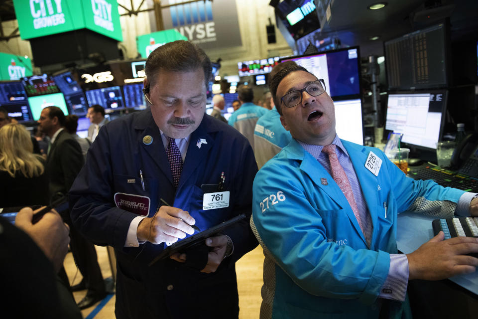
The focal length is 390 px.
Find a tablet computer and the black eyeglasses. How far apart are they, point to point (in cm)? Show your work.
Tablet computer: pixel (195, 239), depth ≈ 88.0 cm
Black eyeglasses: pixel (298, 93), depth ≈ 112.9 cm
Gap across the image ≈ 45.6 cm
Depth gap = 112.9 − 88.0 = 24.9 cm
Distance = √(gap across the image² + depth gap²) = √(45.6² + 24.9²) = 52.0 cm
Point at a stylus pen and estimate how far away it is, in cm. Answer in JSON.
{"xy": [191, 226], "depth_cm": 103.7}
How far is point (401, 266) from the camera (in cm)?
85.3
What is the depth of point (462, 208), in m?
1.06
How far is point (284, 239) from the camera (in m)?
0.89
